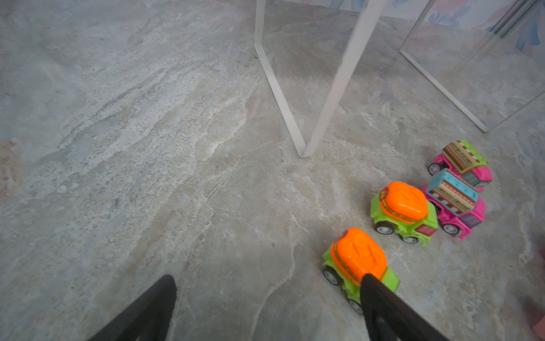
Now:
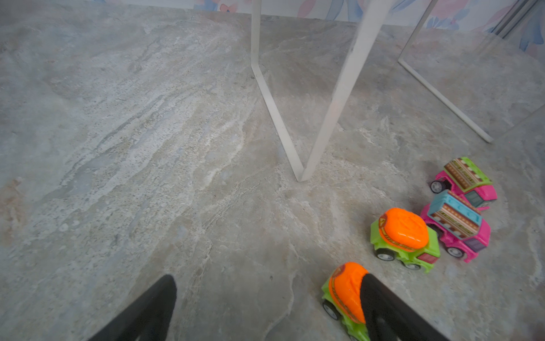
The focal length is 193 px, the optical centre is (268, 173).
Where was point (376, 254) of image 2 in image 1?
[376, 228]
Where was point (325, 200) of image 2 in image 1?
[326, 176]
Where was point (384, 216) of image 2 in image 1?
[385, 188]
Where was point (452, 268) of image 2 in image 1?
[447, 244]
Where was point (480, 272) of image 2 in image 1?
[473, 248]
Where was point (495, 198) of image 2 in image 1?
[490, 179]
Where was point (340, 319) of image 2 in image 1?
[340, 284]
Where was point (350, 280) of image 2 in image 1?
[353, 242]
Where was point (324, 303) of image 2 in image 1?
[324, 269]
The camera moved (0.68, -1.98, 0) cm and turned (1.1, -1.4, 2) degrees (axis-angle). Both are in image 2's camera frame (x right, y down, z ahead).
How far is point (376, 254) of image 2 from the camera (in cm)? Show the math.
Match in image 1: (376, 228)
Lens distortion: small
With the camera's turn undone = (376, 228) rotated by (-1.1, 1.4, -2) degrees = (385, 229)
Disparity in y = 229 − 254 = -25 px
Pixels from centre = 229 − 173 = 56 px
Depth = (focal length × move down − pixels from centre × move ahead) / disparity = (193 × (-1.98) − 56 × 0) / (-25) = (-382.14 − 0) / (-25) = -382.14 / (-25) = 15.3 cm
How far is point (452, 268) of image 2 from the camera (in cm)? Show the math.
Match in image 1: (447, 244)
Lens distortion: small, but non-square pixels can throw off triangulation
Depth ≈ 16.4 cm
